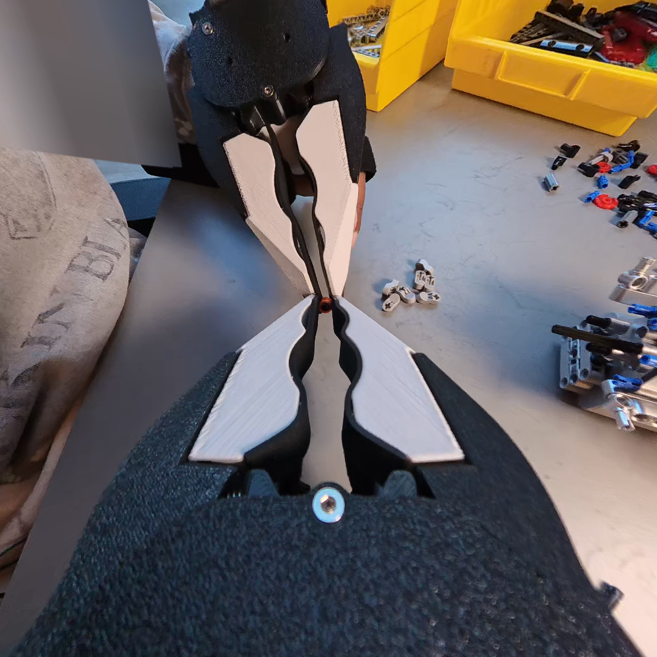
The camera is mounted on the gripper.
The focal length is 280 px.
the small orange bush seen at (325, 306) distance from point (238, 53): 13.3 cm.
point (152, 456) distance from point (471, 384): 17.3 cm.
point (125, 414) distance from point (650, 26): 68.1 cm.
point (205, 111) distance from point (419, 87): 33.1 cm.
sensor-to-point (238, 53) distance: 13.7 cm.
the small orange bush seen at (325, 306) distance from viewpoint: 15.4 cm.
